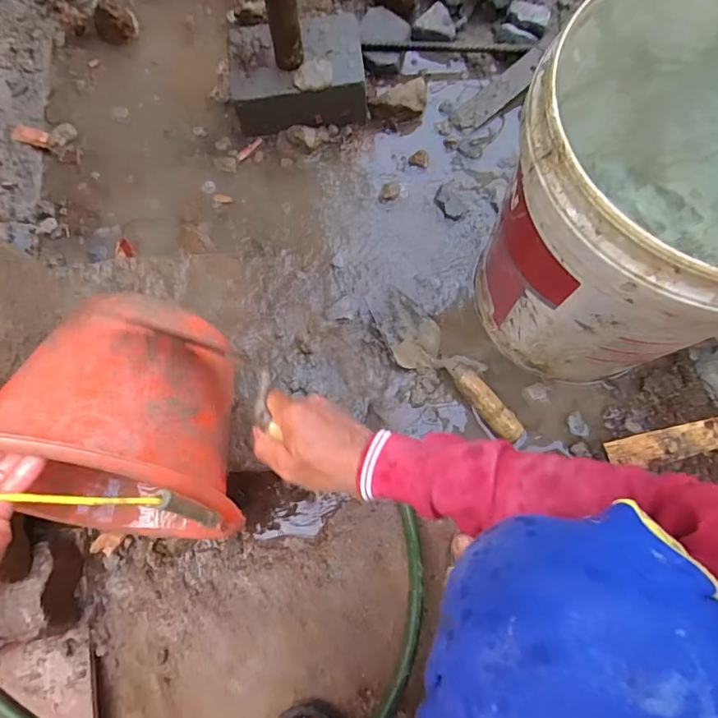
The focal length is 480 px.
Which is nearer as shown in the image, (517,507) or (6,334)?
(517,507)

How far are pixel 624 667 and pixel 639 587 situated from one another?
0.033 m

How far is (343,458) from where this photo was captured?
40.8 cm

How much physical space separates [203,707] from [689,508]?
1.840 ft

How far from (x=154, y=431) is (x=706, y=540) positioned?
1.321 feet

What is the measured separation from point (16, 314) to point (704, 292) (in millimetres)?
721

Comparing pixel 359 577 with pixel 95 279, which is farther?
pixel 95 279

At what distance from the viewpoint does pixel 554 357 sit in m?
0.603

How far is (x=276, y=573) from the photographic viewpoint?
0.605 m

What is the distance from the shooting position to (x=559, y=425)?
66.1cm

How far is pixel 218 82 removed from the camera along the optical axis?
2.668 ft

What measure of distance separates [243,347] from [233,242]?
0.170 meters

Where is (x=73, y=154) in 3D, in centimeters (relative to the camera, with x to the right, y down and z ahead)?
(-46.4, -33.2, 77.6)

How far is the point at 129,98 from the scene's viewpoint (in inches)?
31.83

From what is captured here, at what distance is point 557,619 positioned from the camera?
0.608 ft

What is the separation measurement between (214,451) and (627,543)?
366mm

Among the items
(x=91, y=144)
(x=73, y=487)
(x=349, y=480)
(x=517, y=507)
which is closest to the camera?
(x=517, y=507)

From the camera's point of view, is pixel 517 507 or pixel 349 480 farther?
pixel 349 480

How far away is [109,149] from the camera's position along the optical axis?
30.79 inches

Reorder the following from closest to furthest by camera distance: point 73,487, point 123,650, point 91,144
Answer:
point 73,487
point 123,650
point 91,144

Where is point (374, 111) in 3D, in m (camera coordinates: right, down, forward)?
(0.025, -0.401, 0.773)

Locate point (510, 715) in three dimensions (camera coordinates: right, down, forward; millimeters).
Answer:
(54, 128, 171)

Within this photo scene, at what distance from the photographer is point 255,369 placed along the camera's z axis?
687mm
